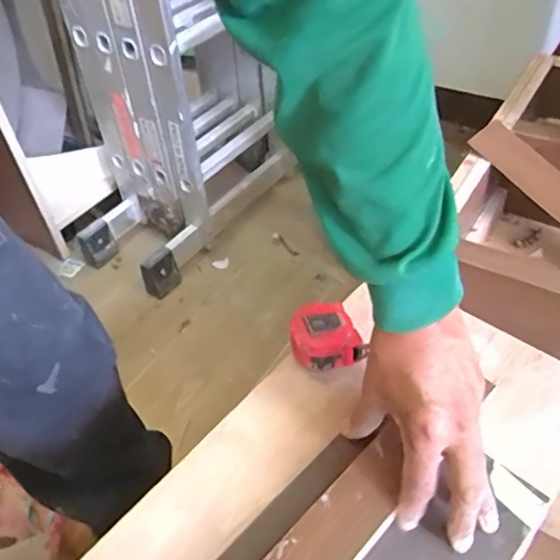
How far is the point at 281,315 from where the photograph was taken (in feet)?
3.584

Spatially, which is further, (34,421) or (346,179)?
(34,421)

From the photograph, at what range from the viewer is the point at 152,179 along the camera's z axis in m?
1.167

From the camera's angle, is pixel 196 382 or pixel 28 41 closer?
pixel 196 382

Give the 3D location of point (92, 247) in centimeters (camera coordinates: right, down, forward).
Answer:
(-41.9, -7.2, 121.0)

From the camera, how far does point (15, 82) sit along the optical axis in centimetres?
122.7

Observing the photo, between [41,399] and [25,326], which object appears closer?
[25,326]

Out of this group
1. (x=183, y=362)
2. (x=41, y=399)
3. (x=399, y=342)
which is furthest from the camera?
(x=183, y=362)

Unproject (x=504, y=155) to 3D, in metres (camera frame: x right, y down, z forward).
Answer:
(0.315, -0.175, 0.759)

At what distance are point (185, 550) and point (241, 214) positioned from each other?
0.995 metres

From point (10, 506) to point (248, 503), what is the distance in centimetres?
58.9

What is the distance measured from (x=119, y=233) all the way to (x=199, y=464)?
909 mm

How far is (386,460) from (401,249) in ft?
0.606

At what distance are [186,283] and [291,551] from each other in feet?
2.780

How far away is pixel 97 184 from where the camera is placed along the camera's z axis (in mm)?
1313

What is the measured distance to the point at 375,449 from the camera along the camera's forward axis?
0.446 metres

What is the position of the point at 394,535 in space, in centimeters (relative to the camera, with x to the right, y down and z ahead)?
(8.6, 19.3, 40.9)

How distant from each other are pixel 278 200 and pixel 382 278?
0.968 m

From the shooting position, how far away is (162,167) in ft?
3.665

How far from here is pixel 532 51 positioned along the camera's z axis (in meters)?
0.947

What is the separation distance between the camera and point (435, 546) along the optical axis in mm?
405

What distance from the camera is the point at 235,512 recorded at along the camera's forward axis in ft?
1.447

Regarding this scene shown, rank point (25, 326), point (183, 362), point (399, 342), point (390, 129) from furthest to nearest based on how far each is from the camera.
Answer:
point (183, 362) → point (25, 326) → point (399, 342) → point (390, 129)
